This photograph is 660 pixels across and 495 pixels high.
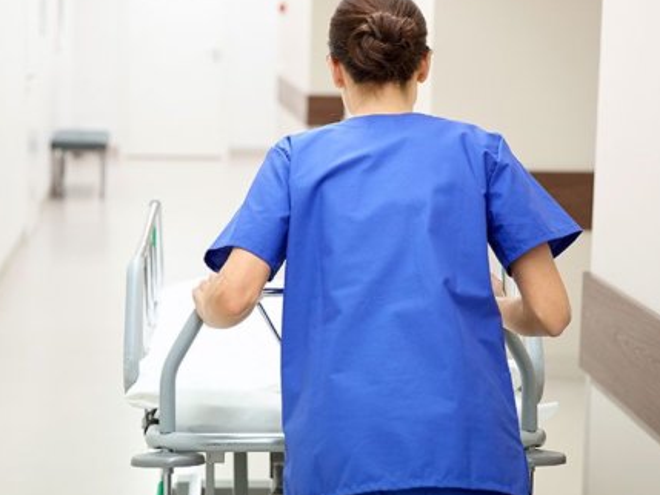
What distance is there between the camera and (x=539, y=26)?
6.77m

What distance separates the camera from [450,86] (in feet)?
22.2

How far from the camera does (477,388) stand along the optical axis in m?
2.37

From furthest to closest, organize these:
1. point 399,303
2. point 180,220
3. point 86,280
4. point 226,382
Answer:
point 180,220, point 86,280, point 226,382, point 399,303

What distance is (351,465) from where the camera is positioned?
233 centimetres

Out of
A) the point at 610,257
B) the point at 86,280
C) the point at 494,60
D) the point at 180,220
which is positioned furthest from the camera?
the point at 180,220

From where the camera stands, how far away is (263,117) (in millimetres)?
16257

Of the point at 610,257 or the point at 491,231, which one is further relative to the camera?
the point at 610,257

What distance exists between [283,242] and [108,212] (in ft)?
30.8

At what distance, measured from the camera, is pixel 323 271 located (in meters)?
2.39

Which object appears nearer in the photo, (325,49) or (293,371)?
(293,371)

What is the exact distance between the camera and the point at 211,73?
15.5 meters

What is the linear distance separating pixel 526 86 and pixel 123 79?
923 cm

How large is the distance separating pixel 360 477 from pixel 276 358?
0.94 m

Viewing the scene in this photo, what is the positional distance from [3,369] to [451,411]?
4.74 meters

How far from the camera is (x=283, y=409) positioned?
8.19ft

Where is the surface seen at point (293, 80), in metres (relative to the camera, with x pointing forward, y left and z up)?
(14.33, 0.35, 1.59)

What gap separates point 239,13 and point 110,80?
1.55 m

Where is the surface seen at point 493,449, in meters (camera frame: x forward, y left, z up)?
(2.36, -0.26, -0.32)

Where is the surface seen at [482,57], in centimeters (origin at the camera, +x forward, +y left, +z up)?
(677, -68, 85)

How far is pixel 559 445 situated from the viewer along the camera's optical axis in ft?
18.7

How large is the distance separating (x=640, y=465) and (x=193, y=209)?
8375 mm

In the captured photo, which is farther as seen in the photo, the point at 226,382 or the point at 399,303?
the point at 226,382
